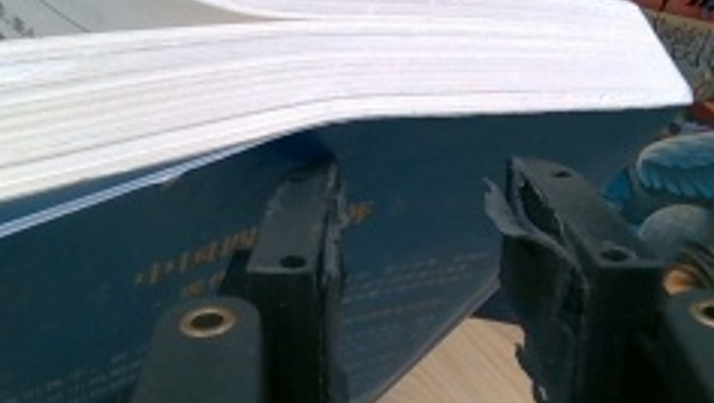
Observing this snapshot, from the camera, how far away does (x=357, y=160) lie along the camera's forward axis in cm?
12.9

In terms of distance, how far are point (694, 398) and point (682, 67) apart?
0.310 meters

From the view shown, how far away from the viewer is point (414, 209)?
0.151 metres

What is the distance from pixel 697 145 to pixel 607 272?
0.316 m

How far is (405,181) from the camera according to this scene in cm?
14.1

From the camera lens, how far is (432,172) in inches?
5.61

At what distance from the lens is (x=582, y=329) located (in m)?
0.077

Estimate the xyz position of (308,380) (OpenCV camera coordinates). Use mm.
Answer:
(-5, 19, 73)

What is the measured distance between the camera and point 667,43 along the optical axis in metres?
0.320

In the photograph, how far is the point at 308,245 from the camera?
77 millimetres

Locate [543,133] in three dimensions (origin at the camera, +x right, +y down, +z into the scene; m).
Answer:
(0.043, -0.016, 0.148)

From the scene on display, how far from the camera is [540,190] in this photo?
0.300ft

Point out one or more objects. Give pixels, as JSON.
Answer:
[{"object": "cover", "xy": [31, 311]}]
